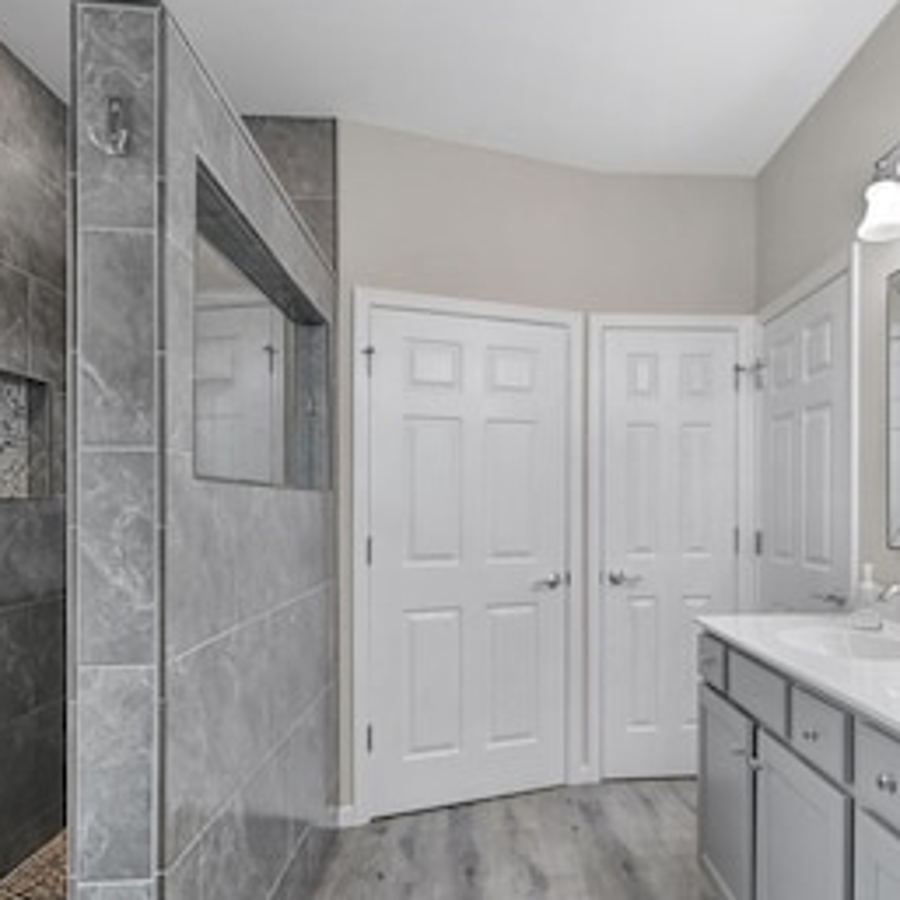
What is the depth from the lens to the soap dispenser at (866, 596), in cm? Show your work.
Opposite edges: (867, 562), (866, 631)
Real size across the view ≈ 20.5 cm
Size in pixels = sqrt((867 - 866)^2 + (631 - 562)^2) = 69 px
Focal length ≈ 820 px
Distance = focal length * real size / size in pixels = 820 * 20.5 / 69 = 243.6 cm
